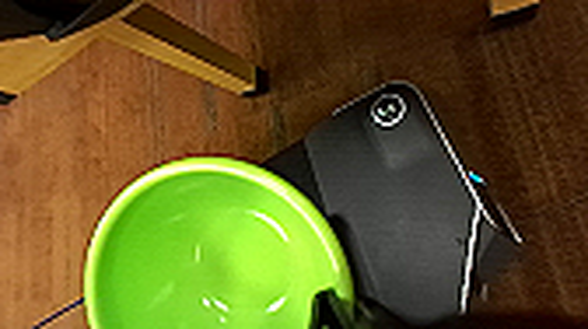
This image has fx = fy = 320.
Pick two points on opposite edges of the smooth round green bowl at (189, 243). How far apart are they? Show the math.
Actual size ≈ 11.1 cm
Edges: (92, 243), (337, 243)
Apparent size = 337 - 92 = 245 px
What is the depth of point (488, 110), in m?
0.69
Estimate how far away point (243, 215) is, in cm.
16.1
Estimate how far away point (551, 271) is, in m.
0.61
